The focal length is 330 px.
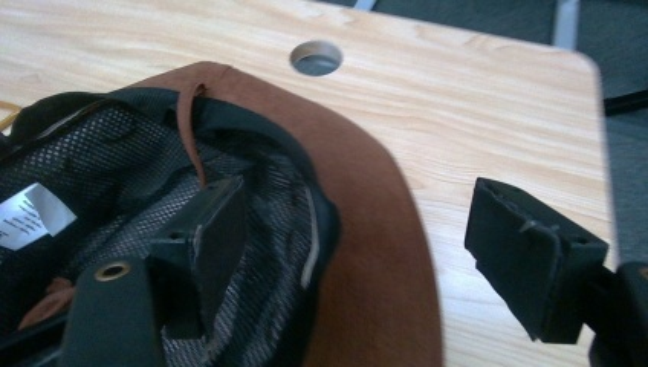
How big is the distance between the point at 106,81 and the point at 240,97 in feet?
0.625

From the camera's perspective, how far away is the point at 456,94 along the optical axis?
292 mm

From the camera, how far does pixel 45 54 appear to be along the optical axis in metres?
0.328

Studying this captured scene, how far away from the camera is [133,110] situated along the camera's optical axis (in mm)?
197

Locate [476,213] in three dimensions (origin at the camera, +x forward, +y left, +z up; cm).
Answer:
(9.6, -4.4, -0.9)

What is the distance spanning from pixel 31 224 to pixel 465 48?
14.21 inches

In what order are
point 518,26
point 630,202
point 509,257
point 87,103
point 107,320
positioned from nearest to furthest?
point 107,320
point 509,257
point 87,103
point 630,202
point 518,26

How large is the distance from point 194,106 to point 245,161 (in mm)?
43

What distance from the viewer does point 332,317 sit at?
184 millimetres

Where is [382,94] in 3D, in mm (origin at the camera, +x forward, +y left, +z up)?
(294, -53, 79)

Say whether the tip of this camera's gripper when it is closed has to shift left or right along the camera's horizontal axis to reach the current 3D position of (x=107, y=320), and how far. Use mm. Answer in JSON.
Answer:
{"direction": "left", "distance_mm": 42}

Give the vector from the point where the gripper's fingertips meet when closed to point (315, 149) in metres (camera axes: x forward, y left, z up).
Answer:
(0.103, 0.014, 0.029)

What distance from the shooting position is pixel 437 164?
25.6cm

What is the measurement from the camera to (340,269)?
0.636ft

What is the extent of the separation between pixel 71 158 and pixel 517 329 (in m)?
0.276

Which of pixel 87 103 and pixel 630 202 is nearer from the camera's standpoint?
pixel 87 103

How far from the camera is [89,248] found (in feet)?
0.675

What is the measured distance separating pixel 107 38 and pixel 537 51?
42.9cm

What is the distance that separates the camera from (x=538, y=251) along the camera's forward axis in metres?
0.072

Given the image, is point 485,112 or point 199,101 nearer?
point 199,101

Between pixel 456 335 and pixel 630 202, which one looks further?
pixel 630 202

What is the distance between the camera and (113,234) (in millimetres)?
210

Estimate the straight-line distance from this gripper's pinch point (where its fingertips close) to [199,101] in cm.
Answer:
12.7

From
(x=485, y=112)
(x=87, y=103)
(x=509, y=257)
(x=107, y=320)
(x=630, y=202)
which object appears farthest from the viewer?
(x=630, y=202)

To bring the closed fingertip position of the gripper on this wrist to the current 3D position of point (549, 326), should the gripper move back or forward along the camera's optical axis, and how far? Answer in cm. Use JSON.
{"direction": "back", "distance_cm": 4.0}

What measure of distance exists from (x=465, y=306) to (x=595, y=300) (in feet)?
0.494

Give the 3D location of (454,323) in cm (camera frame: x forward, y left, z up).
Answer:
(19.9, -7.9, -8.5)
